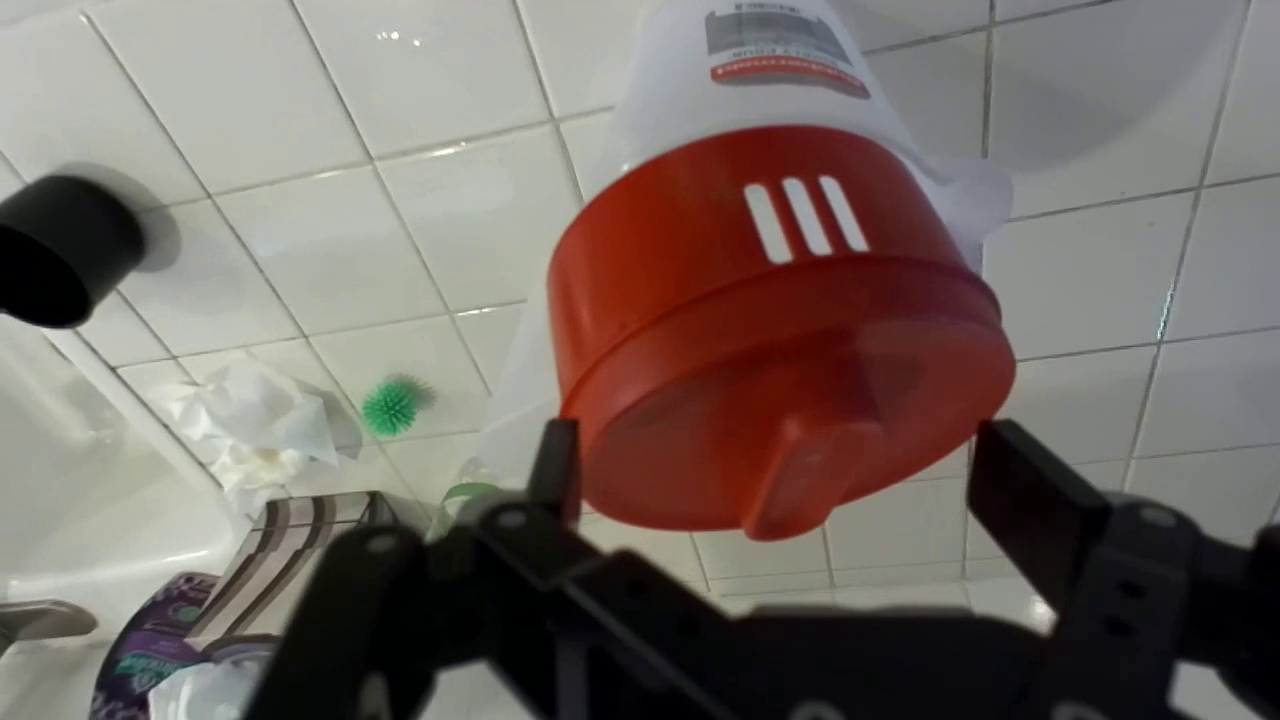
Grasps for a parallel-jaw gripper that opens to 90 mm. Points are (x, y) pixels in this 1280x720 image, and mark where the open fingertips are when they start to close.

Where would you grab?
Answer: [[358, 396], [431, 399]]

